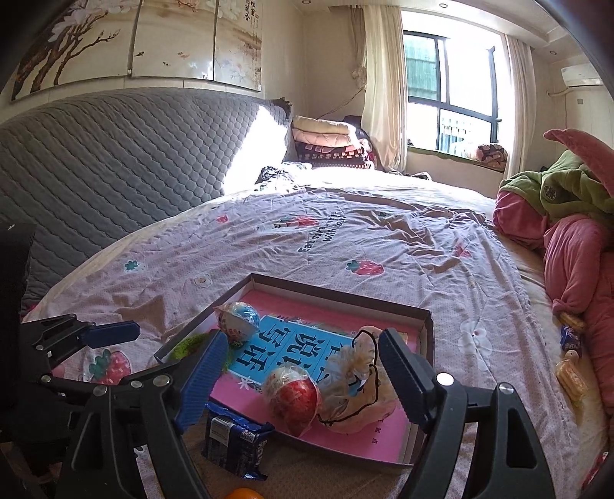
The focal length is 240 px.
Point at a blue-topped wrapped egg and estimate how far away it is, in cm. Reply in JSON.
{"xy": [237, 319], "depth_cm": 27.2}
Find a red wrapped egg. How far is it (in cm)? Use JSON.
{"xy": [294, 399], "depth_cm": 17.7}
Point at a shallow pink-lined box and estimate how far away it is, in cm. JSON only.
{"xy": [425, 318], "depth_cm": 30.1}
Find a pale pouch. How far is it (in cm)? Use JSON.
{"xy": [356, 368], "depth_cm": 22.4}
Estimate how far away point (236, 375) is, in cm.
25.2
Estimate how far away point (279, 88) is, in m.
1.728
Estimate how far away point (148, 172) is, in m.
0.673
